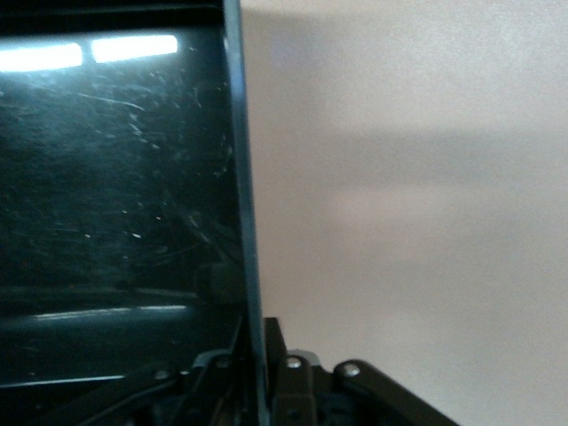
the spot at <358, 78> z distance from camera = 0.18 meters
the spot at <498, 82> z distance from camera = 0.18 meters
the spot at <50, 263> z distance from camera = 0.21 meters
the spot at <8, 230> z distance from camera = 0.20 meters
the spot at <543, 79> z distance from camera = 0.18 meters
the spot at <407, 347> z distance from camera = 0.24 meters
the spot at <441, 107> range from camera = 0.19 meters
